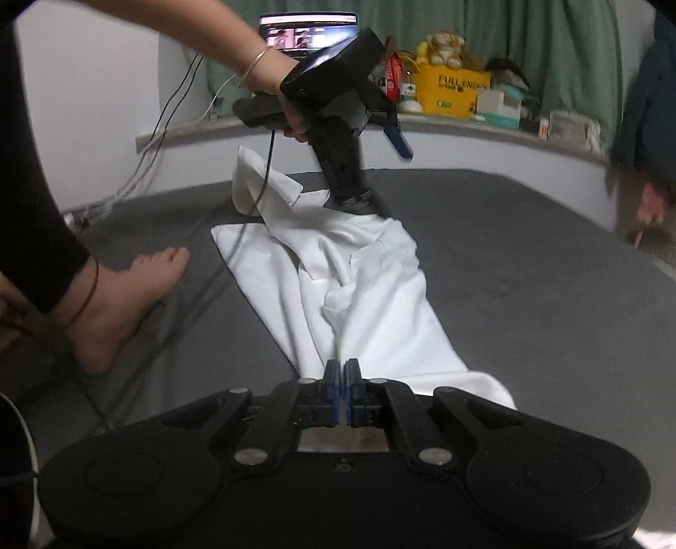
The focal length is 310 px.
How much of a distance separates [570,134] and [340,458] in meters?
1.53

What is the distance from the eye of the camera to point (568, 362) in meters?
0.22

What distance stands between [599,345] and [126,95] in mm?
966

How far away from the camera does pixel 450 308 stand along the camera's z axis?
28.8 cm

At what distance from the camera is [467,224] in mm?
462

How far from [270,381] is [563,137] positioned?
1492mm

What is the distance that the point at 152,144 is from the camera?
1.937 ft

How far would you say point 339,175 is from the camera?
222 millimetres

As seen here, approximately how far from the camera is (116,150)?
567mm

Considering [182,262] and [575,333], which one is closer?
[575,333]

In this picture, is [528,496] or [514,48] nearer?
[528,496]

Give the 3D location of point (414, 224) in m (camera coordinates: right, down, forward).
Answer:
(0.102, -0.102, 0.448)

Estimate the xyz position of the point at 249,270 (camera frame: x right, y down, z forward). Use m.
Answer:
(-0.099, -0.026, 0.321)

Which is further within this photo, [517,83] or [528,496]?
[517,83]

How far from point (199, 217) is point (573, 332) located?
54.1 centimetres

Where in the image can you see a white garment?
(363, 292)

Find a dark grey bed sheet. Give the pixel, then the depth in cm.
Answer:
[528, 262], 37.0 cm

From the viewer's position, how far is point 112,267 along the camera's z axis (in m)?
0.34

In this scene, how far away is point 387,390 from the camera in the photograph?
95 millimetres
